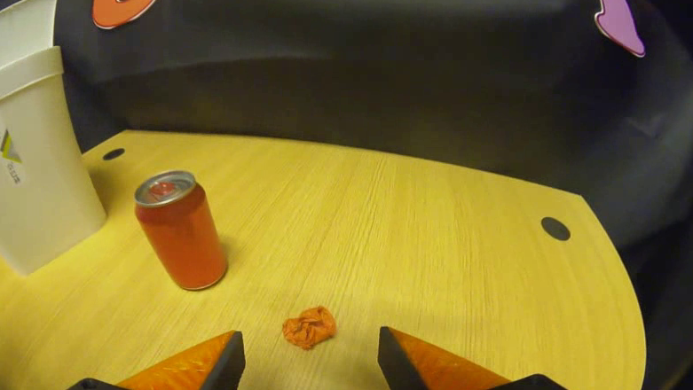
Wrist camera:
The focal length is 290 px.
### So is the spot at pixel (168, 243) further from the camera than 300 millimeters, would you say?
No

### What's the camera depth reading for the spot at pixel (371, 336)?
214 millimeters

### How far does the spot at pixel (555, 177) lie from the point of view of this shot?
442 millimeters

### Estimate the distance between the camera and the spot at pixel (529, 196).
425 millimeters

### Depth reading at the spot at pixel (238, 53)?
402 millimeters

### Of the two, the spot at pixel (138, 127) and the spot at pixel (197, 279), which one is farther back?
The spot at pixel (138, 127)

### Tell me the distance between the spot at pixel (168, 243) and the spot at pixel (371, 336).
190 millimeters

